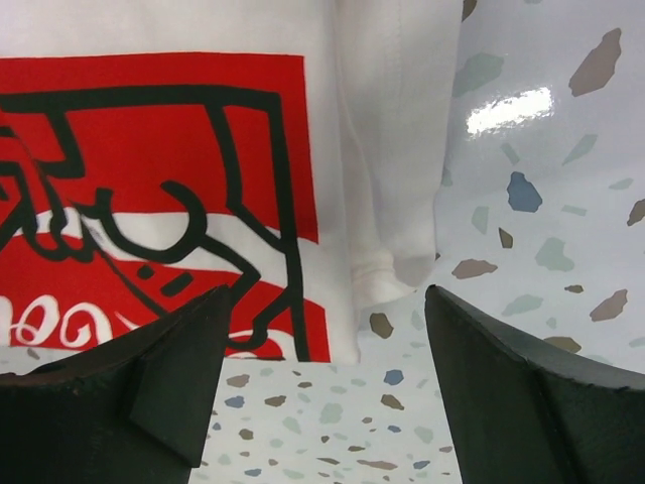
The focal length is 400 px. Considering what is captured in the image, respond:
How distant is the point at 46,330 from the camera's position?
219mm

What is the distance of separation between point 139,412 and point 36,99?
0.123m

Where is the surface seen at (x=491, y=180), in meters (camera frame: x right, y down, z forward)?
(0.069, -0.029, 0.170)

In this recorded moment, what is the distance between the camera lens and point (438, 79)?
0.150 m

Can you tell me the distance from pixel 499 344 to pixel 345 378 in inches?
7.20

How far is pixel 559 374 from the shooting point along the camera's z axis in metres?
0.067

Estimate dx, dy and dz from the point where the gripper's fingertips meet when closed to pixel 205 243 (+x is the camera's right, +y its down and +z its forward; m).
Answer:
(-0.051, -0.020, 0.017)

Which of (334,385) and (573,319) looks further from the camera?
(334,385)

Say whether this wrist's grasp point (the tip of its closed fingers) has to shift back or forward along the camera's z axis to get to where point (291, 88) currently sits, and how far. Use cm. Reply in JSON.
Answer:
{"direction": "back", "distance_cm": 2.2}

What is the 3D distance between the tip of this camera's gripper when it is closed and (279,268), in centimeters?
3.1

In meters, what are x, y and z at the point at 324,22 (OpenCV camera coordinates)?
(-0.002, -0.068, 0.118)

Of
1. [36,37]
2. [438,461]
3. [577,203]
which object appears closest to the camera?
[36,37]

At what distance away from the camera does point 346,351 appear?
198 mm

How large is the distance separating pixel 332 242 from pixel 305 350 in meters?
0.066

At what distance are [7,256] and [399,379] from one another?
22.8cm

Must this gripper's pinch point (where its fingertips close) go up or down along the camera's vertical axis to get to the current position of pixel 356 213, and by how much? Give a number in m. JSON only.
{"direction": "up", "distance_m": 0.034}

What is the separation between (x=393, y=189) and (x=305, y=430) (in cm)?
20.8

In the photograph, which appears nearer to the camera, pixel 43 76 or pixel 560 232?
pixel 43 76

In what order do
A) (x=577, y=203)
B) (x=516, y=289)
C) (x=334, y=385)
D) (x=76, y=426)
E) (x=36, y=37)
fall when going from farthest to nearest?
(x=334, y=385)
(x=516, y=289)
(x=577, y=203)
(x=36, y=37)
(x=76, y=426)

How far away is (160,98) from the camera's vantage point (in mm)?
135

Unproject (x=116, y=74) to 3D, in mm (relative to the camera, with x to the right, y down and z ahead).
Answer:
(-72, -59, 132)

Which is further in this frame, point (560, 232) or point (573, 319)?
point (573, 319)

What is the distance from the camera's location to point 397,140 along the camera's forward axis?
0.545ft

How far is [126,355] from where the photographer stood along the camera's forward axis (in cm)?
8.2

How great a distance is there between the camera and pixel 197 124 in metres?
0.139

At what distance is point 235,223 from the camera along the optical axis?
6.32 inches

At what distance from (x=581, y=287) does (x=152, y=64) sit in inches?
8.25
